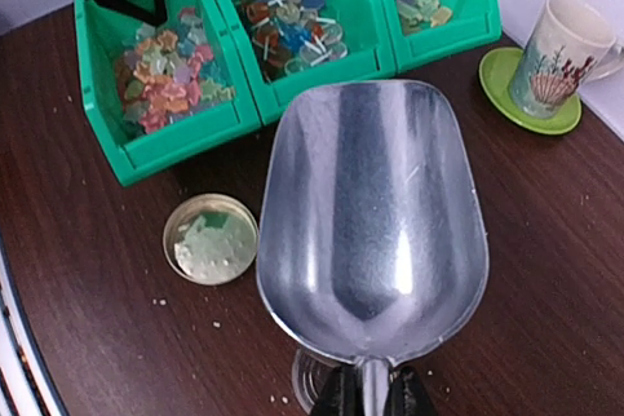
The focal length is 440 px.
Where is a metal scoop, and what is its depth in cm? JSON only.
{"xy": [374, 261], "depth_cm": 11.8}
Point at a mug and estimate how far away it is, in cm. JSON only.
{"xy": [574, 48], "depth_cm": 42.9}
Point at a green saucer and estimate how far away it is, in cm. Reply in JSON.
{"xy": [496, 69], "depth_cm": 56.0}
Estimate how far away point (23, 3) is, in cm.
48.3
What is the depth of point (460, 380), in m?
0.333
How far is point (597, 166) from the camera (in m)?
0.510
